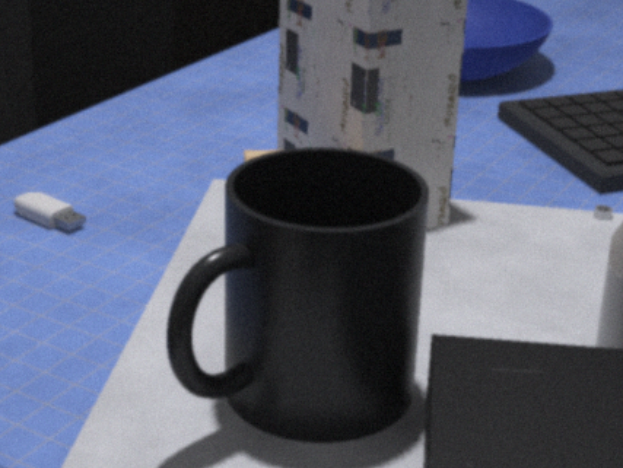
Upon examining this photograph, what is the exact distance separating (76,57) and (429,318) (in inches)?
56.07

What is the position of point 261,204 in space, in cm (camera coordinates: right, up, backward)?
(-2.1, 1.2, -50.8)

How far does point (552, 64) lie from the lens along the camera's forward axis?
3.044ft

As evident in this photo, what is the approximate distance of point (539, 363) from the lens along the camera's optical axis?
1.550ft

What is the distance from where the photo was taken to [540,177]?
729mm

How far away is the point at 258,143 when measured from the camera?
76.3cm

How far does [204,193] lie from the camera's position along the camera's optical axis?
0.69 m

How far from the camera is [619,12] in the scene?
3.519 feet

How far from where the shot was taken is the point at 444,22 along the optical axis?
0.60 m

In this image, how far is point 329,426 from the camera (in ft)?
1.57

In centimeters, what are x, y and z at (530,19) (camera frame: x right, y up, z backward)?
(17.2, 16.9, -92.4)
